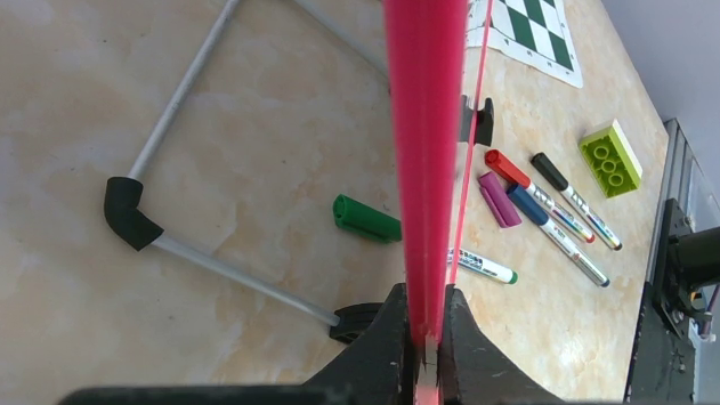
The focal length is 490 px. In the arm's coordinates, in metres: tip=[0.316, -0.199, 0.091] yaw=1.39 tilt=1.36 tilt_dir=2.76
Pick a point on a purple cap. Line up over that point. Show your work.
Purple cap: pixel (503, 209)
Spot straight below the gripper: (290, 341)
Offset right in the image ≈ 0.147 m
Offset up in the image ≈ 0.111 m
Image right, in the arm's axes = (cos(yaw), sin(yaw)) = (cos(1.39), sin(1.39)) = (0.180, 0.984)
Image up, in the arm's axes = (-sin(yaw), cos(yaw)) = (-0.984, 0.180)
Move = offset right × image right + offset up × image up = 0.147 × (0.180, 0.984) + 0.111 × (-0.984, 0.180) = (-0.083, 0.165) m
Goal = tip + move = (0.316, -0.199) + (-0.083, 0.165) = (0.233, -0.034) m
Distance to move = √((-0.083)² + 0.165²) = 0.185 m
Lined up before the move (within 0.02 m)? 0.185 ≥ 0.02, so no
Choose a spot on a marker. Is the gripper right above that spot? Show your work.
Marker: pixel (496, 162)
Spot straight below the gripper: (290, 341)
Offset right in the image ≈ 0.140 m
Offset up in the image ≈ 0.145 m
Image right, in the arm's axes = (cos(yaw), sin(yaw)) = (cos(1.39), sin(1.39)) = (0.180, 0.984)
Image up, in the arm's axes = (-sin(yaw), cos(yaw)) = (-0.984, 0.180)
Move = offset right × image right + offset up × image up = 0.140 × (0.180, 0.984) + 0.145 × (-0.984, 0.180) = (-0.117, 0.164) m
Goal = tip + move = (0.316, -0.199) + (-0.117, 0.164) = (0.199, -0.035) m
Distance to move = √((-0.117)² + 0.164²) = 0.201 m
Lined up (within 0.02 m)? 0.201 ≥ 0.02, so no
